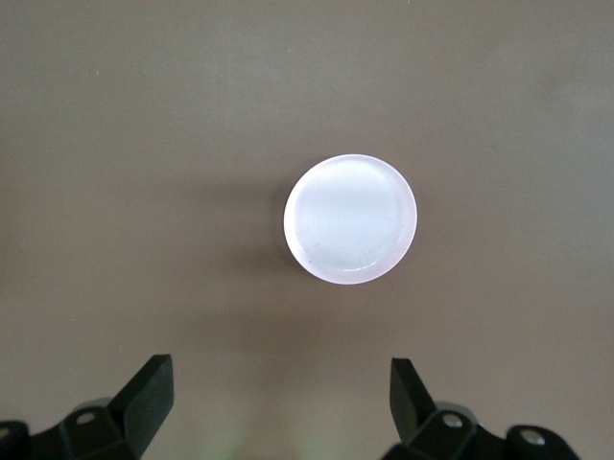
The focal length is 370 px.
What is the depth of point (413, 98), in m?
0.493
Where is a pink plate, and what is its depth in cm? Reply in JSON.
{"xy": [349, 218], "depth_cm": 53.0}
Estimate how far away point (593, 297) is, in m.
0.591
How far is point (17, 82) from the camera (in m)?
0.461
